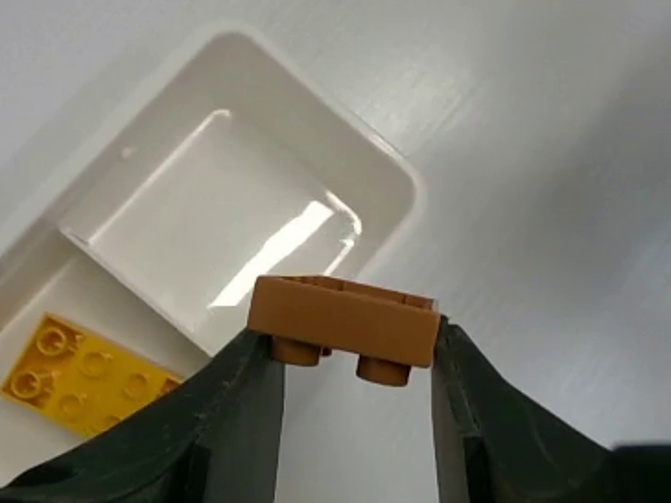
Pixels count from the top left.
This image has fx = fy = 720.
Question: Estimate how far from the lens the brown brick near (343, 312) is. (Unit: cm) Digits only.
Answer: 12

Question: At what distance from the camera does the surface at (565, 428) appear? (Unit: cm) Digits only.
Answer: 9

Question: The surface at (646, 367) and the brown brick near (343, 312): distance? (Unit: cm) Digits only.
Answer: 23

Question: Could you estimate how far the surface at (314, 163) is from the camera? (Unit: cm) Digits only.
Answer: 29

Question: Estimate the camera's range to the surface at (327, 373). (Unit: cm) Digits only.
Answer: 29

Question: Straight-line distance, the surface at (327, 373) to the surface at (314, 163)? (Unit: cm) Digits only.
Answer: 8

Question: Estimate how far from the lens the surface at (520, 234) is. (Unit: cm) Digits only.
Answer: 31

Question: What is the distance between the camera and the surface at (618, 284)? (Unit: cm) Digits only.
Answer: 31

